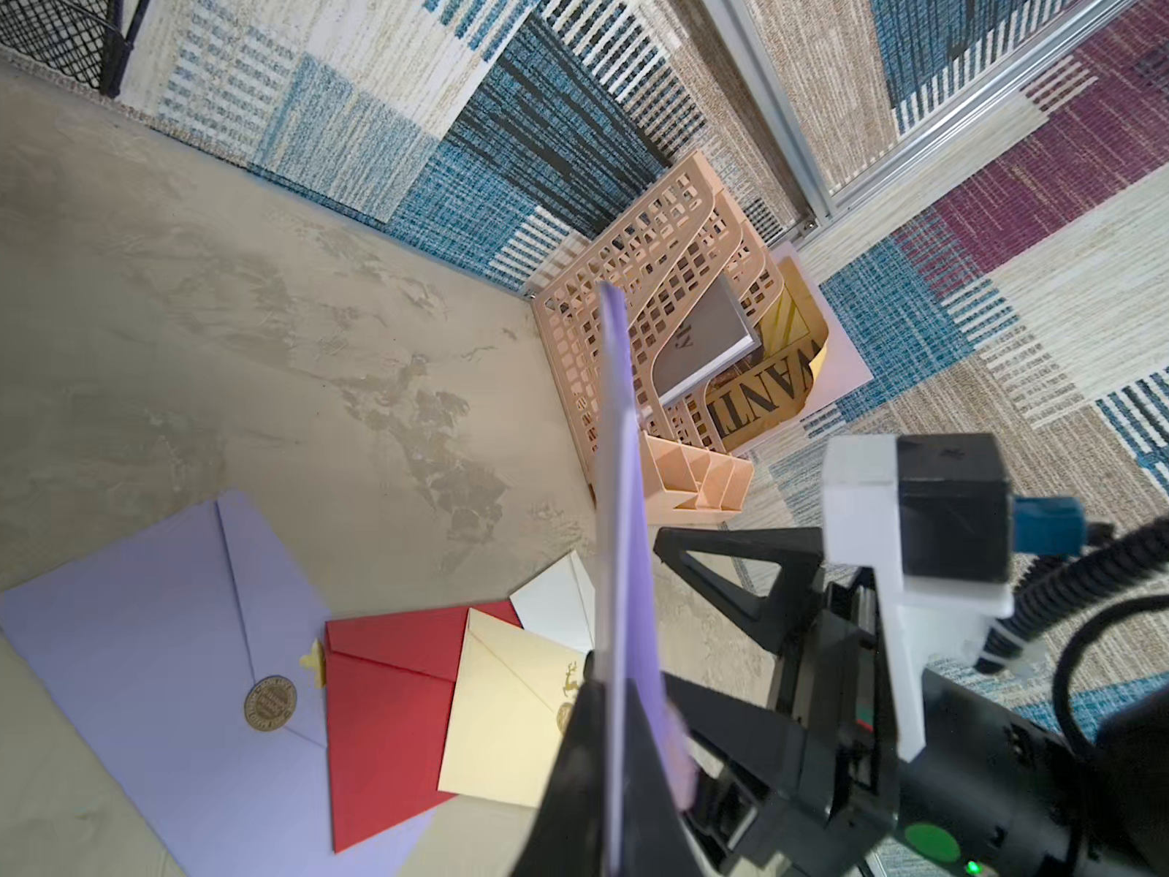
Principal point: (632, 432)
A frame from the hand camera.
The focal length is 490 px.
In cm, what is the displacement from the camera's optical center to the red envelope? Use the axes x right, y down, z forward. Answer: (-14.1, 14.0, 31.7)
From the gripper camera's point of view, where exactly is the round gold seal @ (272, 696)? Please answer with x, y, z in cm using the axes x right, y down, z forward. Answer: (-18.1, 13.6, 26.2)
